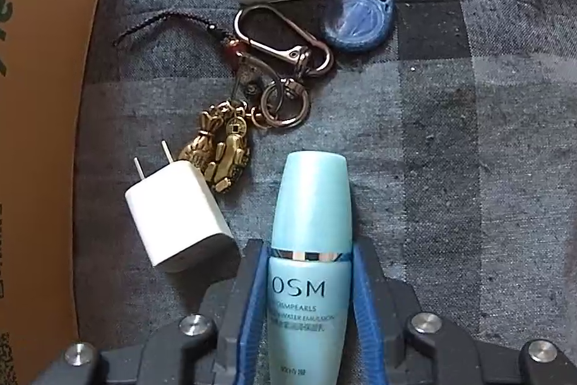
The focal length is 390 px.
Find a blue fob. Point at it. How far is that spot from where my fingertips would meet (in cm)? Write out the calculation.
Where the fingertips would meet: at (313, 258), depth: about 12.9 cm
Blue fob: at (357, 19), depth: about 14.3 cm
Forward = object depth - fingertip depth = 14.3 - 12.9 = 1.4 cm
Right of the fingertips: about 1.7 cm
Down from the fingertips: about -8.7 cm
Straight-line distance = sqrt(forward^2 + right^2 + down^2) = sqrt(1.4^2 + 1.7^2 + (-8.7)^2) = 9.0 cm
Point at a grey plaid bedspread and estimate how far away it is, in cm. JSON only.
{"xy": [539, 91], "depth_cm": 12.9}
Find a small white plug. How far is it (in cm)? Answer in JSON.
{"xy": [181, 222], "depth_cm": 11.9}
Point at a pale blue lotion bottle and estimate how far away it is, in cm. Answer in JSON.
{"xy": [314, 191], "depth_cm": 11.6}
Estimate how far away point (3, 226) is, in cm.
9.7
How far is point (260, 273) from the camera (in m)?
0.103
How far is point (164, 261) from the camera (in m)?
0.116
